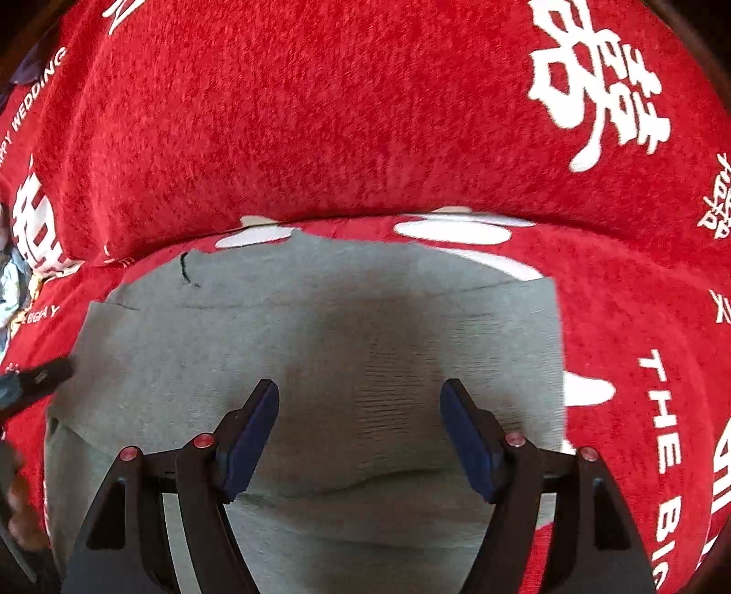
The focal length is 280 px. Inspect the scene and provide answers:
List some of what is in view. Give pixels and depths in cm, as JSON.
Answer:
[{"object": "grey garment", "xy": [319, 347], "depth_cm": 16.0}]

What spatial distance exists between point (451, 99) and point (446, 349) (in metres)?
0.163

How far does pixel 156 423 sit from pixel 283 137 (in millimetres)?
223

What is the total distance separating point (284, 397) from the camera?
14.4 centimetres

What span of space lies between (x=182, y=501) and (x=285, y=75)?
22.8cm

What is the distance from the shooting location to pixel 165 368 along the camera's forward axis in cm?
17.0

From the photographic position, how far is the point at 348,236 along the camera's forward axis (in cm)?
24.4

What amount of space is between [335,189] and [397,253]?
75 millimetres

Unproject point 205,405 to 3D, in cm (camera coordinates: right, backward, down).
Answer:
(-9.5, -14.9, 5.7)

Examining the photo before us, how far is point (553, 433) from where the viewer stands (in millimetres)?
104

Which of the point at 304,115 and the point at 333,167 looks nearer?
the point at 304,115

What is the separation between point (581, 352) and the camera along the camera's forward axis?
5.58 inches

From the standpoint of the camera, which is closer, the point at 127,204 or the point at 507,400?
the point at 507,400

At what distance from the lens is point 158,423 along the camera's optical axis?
14.6cm

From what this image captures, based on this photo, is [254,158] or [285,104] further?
[254,158]

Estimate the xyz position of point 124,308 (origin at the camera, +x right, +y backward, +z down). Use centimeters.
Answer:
(-24.4, -22.0, -0.4)

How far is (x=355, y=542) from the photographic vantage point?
9.5 cm

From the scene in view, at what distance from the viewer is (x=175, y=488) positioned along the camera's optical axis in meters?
0.060
